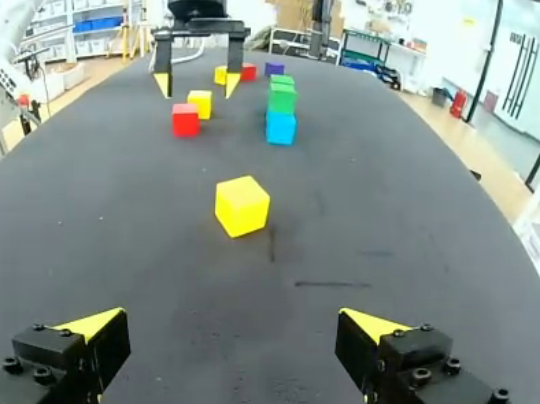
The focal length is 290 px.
- If the robot finishes with the blue cube at (281, 126) and moves on to the red cube at (187, 125), is its sideways motion in the image to the right or left?
- Left.
- Measuring x from the photo's centre, increasing to the right, is the red cube at (187, 125)'s horizontal error positive or negative?
- Negative.
- If objects were handed over in order from the top of the image to the bottom, which of the blue cube at (281, 126) or the yellow cube at (241, 200) would be handed over last?
- The yellow cube.
- If a photographer sorted just the blue cube at (281, 126) and the yellow cube at (241, 200) into near and far layers, would the yellow cube at (241, 200) go in the foreground or the background?
- The foreground.
- If a photographer sorted just the yellow cube at (241, 200) and the green cube at (281, 97) into near and far layers, would the green cube at (281, 97) go in the foreground or the background?
- The background.
